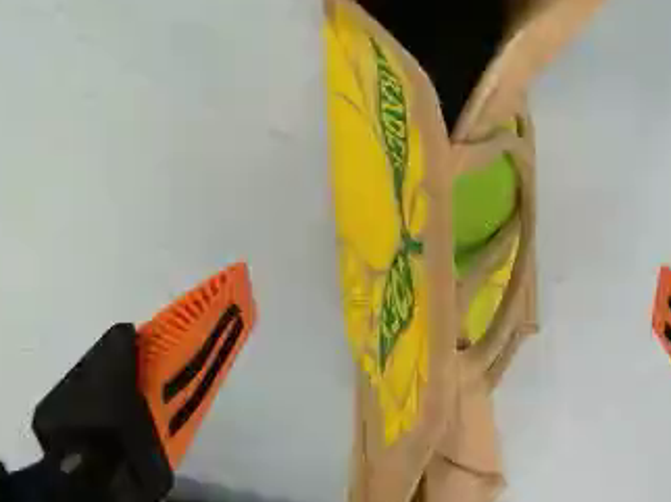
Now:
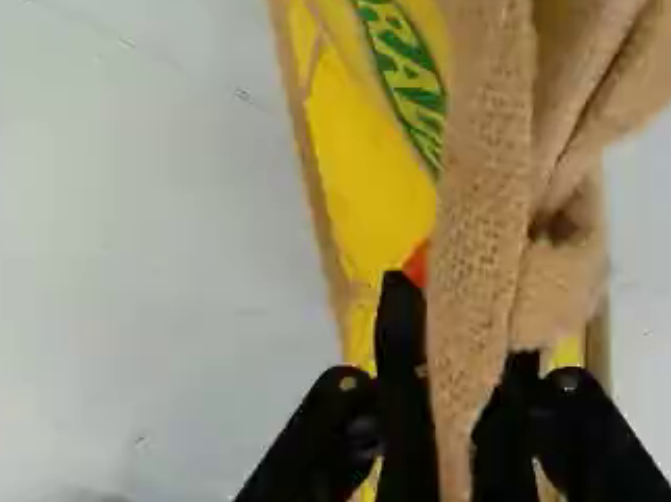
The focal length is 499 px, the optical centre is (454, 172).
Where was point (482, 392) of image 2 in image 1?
moved
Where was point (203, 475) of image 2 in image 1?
[219, 439]
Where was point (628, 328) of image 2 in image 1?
[554, 312]
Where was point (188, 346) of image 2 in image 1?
hidden
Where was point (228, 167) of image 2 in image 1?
[262, 186]
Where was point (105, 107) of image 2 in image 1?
[177, 141]
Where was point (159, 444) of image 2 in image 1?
hidden
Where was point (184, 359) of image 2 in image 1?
hidden
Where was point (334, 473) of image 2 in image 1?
on the gripper
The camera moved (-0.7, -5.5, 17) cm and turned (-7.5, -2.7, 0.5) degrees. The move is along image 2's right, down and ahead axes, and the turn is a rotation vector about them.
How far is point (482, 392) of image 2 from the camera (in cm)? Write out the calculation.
Match in image 1: it moved, so can't triangulate
Depth by eye ≈ 12.0 cm
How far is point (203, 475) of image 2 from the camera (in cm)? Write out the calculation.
Match in image 1: (219, 439)
Lens distortion: small
Without the rotation = (219, 439) rotated by (7.5, 2.7, -0.5) degrees = (261, 358)
Disparity in y = 358 - 475 = -117 px
Pixels from centre = 358 - 172 = 186 px
Depth = (focal length × move down - pixels from centre × move ahead) / disparity = (499 × (-5.5) - 186 × 17) / (-117) = (-2744.5 - 3162) / (-117) = -5906.5 / (-117) = 50.5 cm
